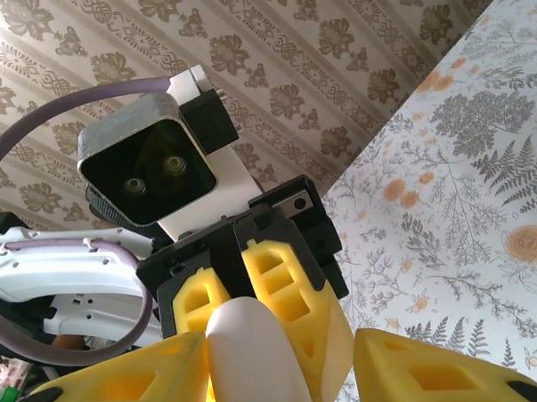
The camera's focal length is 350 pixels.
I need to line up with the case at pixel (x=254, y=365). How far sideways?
Taken left-right from the claw, the case at pixel (x=254, y=365) is located 0.3 inches to the left.
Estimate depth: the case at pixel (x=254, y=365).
The case at pixel (x=254, y=365) has a depth from the camera of 3.3 inches.
